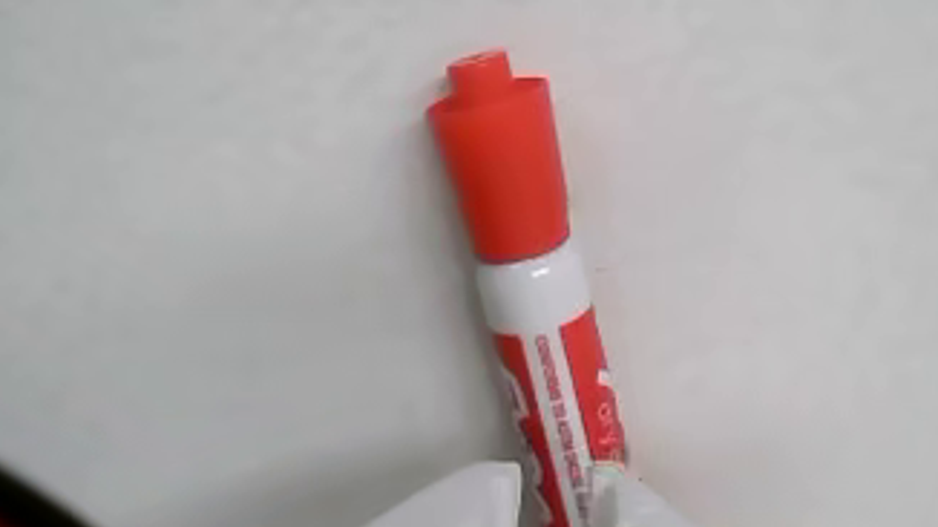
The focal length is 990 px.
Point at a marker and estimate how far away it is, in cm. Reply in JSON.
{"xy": [496, 136], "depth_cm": 12.8}
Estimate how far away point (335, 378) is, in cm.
15.3
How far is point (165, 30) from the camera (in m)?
0.132
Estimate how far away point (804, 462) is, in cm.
16.9
